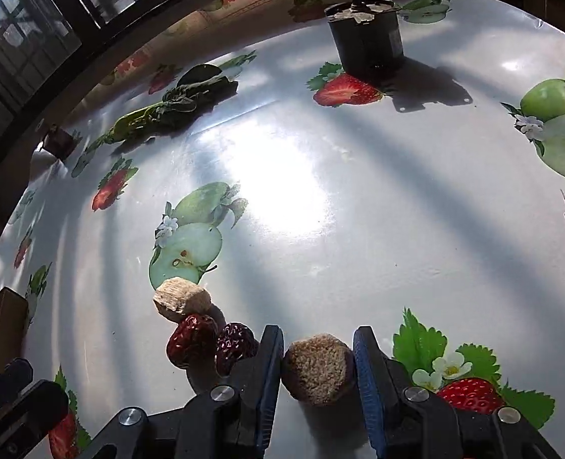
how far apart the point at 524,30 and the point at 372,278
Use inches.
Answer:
Around 10.1 in, point to point.
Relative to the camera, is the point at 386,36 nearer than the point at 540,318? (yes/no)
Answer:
no
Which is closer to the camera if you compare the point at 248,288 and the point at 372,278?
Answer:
the point at 372,278
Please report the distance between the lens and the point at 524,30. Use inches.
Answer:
Close to 6.4 in.
